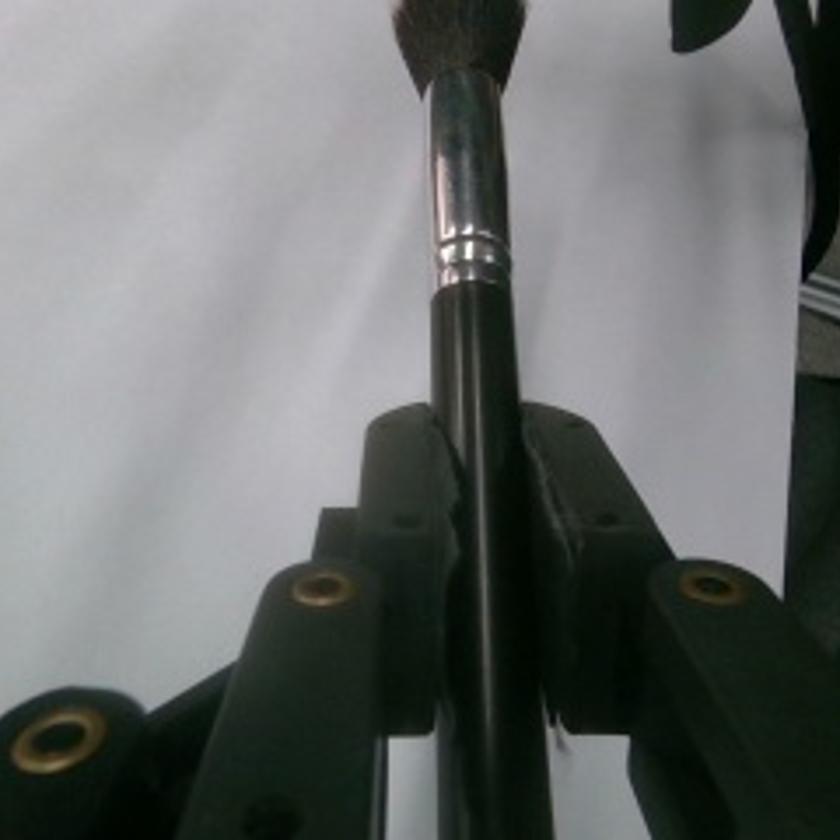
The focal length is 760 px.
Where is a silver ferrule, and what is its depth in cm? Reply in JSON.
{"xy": [467, 141], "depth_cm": 10.9}
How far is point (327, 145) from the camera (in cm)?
26.9
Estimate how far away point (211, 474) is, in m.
0.19
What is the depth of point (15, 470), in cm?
18.3
